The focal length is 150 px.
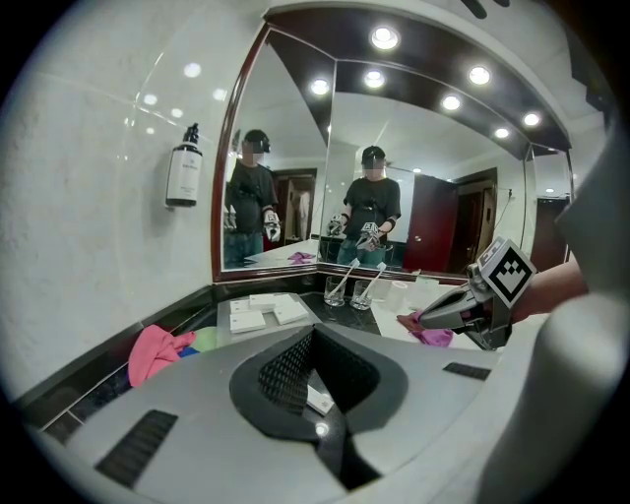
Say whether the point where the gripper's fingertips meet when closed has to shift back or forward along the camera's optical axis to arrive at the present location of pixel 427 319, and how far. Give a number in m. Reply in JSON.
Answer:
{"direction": "forward", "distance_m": 0.076}

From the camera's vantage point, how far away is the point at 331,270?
1.953ft

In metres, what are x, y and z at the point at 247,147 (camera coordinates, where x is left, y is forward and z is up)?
(0.190, 0.377, 0.310)

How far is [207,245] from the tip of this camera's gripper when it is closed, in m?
0.40

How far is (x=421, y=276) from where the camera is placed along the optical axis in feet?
1.74

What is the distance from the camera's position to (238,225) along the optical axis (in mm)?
420

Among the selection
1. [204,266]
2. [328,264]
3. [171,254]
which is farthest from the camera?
[328,264]

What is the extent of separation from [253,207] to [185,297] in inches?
12.62

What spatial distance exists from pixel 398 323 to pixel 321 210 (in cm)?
50.3

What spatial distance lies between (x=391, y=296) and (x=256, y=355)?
1.958 ft

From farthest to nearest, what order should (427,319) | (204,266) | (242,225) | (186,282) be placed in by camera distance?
(242,225) → (204,266) → (186,282) → (427,319)

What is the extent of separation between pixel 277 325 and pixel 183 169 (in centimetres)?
39.7

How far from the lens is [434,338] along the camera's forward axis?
0.32 meters

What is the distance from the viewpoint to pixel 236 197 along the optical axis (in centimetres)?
39.8

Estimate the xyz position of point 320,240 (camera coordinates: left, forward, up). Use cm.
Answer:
(-3.9, 59.4, 3.5)

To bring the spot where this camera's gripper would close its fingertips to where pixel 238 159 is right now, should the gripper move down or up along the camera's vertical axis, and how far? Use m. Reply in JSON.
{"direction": "up", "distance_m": 0.317}

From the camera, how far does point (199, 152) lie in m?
0.22

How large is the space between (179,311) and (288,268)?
14.36 inches

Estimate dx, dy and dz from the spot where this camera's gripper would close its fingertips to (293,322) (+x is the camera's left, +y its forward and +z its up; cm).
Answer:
(5.2, 26.1, -14.1)

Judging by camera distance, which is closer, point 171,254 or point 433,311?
point 433,311

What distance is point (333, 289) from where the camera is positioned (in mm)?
557

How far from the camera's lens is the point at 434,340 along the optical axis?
31.0 centimetres

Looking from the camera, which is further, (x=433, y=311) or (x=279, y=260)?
(x=279, y=260)

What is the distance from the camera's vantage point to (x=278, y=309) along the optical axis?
1.314 ft

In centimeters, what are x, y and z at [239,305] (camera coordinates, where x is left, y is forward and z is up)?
(20.3, 38.8, -16.1)

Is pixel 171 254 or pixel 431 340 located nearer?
pixel 171 254
